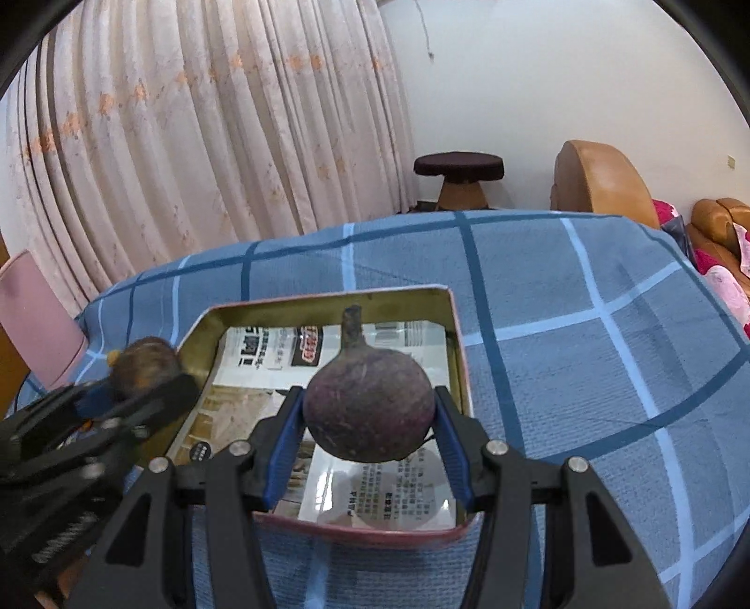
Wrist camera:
The round dark purple fruit located at x=368, y=406 and the dark round stool located at x=464, y=170: distance? 72.4 inches.
Any idea how wide the round dark purple fruit located at x=368, y=406 is? 1.7 inches.
